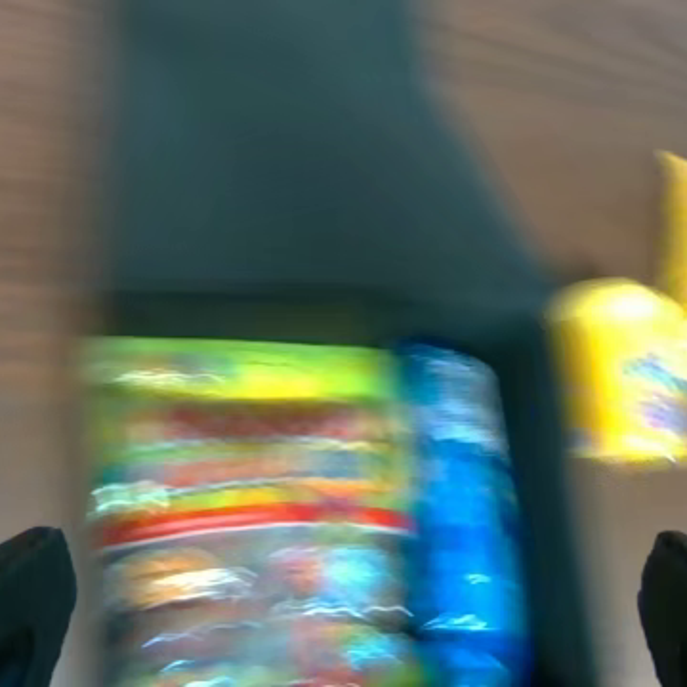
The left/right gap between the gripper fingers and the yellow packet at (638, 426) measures 5.7in to the right.
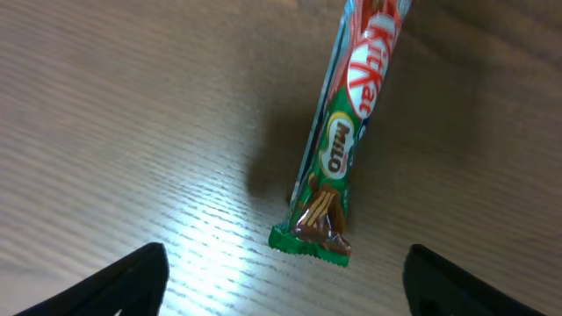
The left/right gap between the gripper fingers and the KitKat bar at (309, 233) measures 0.5in to the right.
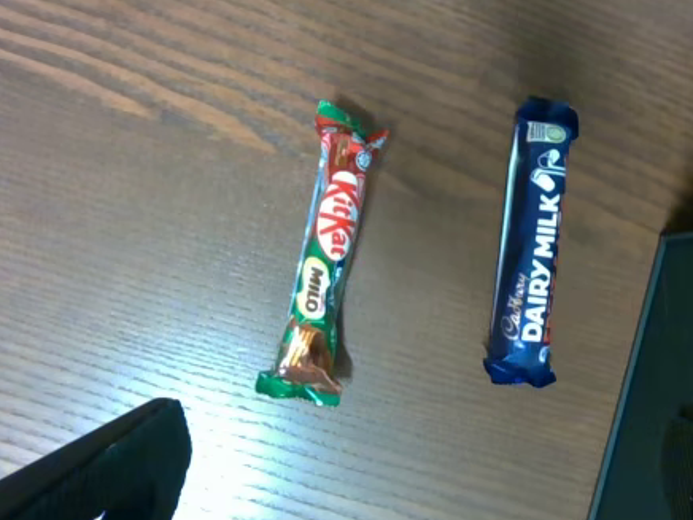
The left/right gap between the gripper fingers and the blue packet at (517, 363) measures 1.9in to the right.
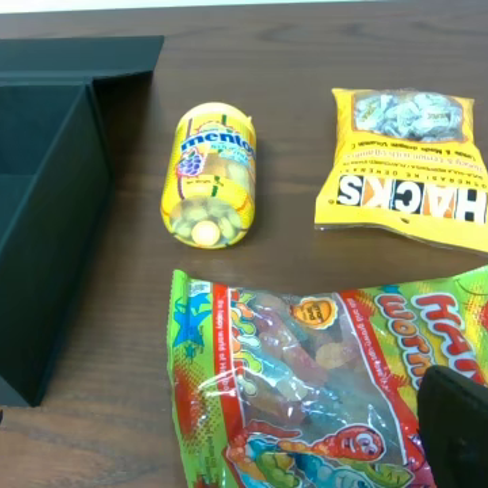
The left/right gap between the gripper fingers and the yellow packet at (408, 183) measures 5.4in to the right.
